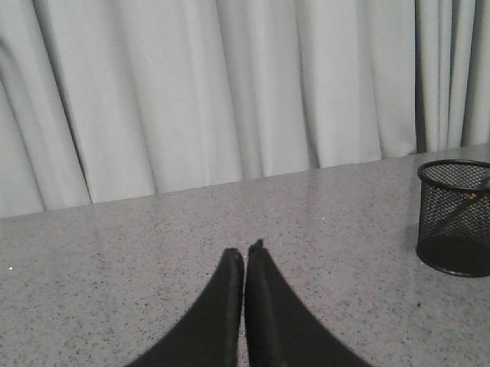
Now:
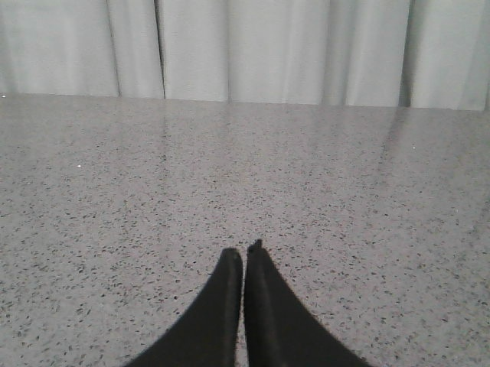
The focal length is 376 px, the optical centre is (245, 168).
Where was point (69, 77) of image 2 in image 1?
out of view
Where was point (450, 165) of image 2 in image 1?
[354, 230]
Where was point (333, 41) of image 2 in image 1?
[241, 123]
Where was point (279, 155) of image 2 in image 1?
[207, 253]
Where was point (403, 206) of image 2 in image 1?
[316, 290]
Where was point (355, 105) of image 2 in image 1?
[272, 175]
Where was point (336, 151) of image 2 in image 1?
[258, 234]
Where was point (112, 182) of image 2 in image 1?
[45, 328]
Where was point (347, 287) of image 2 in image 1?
out of view
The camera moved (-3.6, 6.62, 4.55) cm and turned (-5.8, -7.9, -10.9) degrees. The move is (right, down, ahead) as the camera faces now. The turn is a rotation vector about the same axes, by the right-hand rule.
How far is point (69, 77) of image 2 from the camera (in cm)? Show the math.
In image 1: out of view, so can't triangulate
Depth by eye ≈ 60.4 cm
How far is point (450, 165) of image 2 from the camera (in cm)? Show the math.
In image 1: (354, 230)
Lens distortion: small
Without the rotation = (354, 230) rotated by (5.8, 7.9, 10.9) degrees = (400, 219)
Shift in y = 219 − 165 = 54 px
Pixels from centre = 219 − 168 = 51 px
Depth = (focal length × move down − pixels from centre × move ahead) ÷ shift = (376 × 6.62 − 51 × 4.55) ÷ 54 = (2489.12 − 232.05) ÷ 54 = 2257.07 ÷ 54 = 41.8 cm
